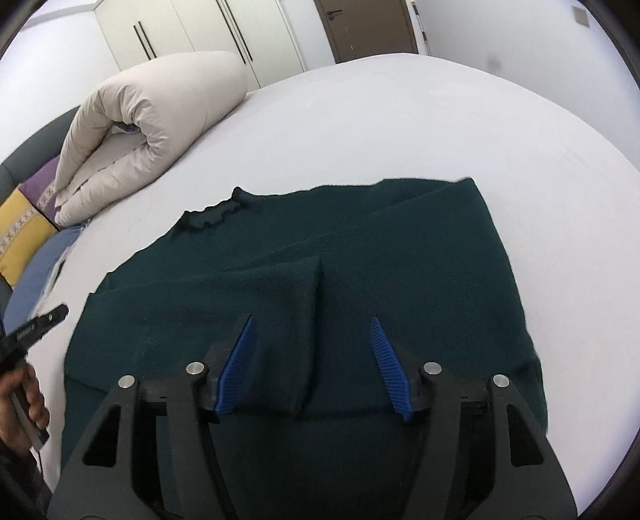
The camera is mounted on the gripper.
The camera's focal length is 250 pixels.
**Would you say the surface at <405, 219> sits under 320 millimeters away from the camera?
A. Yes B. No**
A

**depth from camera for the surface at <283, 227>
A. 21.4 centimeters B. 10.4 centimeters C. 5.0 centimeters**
A

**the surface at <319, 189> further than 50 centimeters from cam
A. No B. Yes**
A

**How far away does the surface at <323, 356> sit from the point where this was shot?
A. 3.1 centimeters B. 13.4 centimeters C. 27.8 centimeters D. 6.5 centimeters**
B

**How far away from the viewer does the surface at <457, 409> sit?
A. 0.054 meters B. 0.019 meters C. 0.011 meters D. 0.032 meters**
A

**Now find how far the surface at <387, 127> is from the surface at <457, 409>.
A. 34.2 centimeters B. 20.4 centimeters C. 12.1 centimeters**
A

